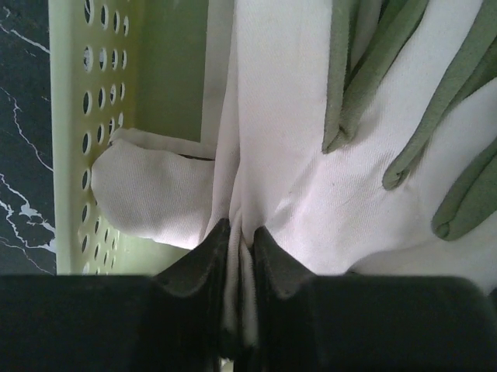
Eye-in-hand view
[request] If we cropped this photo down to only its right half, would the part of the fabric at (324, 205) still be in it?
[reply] yes
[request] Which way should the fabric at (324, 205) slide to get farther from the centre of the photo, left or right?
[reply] right
